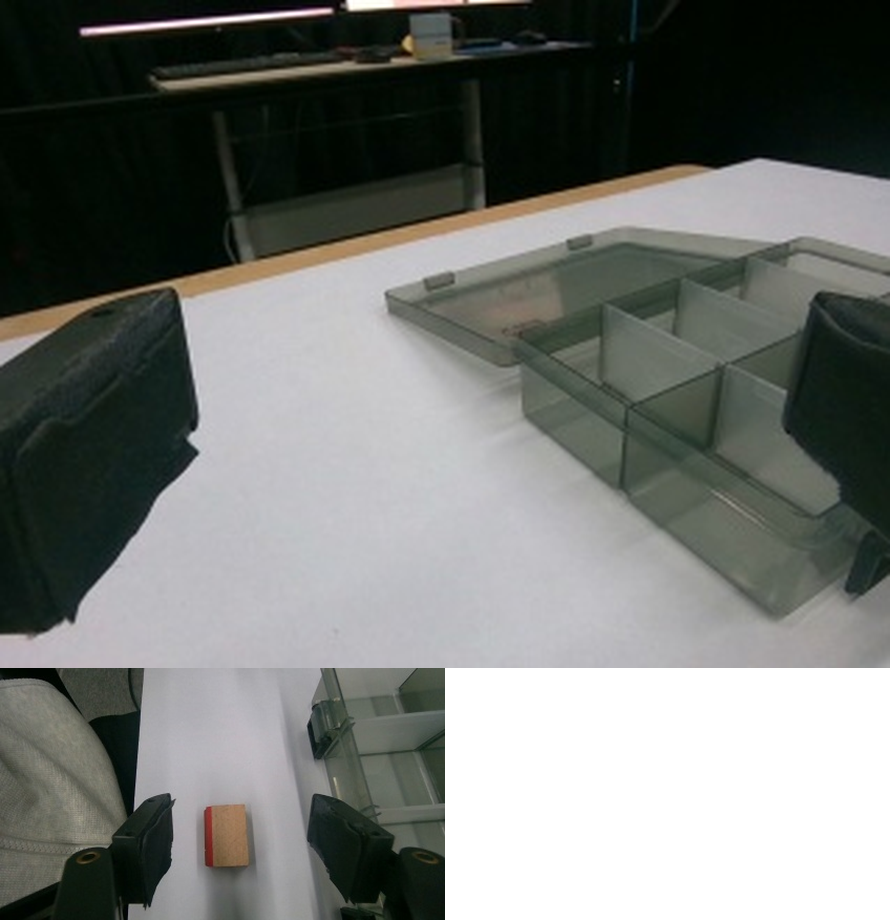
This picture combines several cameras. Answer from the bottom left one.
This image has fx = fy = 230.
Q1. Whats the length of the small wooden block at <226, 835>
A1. 0.035 m

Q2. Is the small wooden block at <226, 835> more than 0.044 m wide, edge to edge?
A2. nope

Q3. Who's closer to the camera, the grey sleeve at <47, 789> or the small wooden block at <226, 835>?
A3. the small wooden block

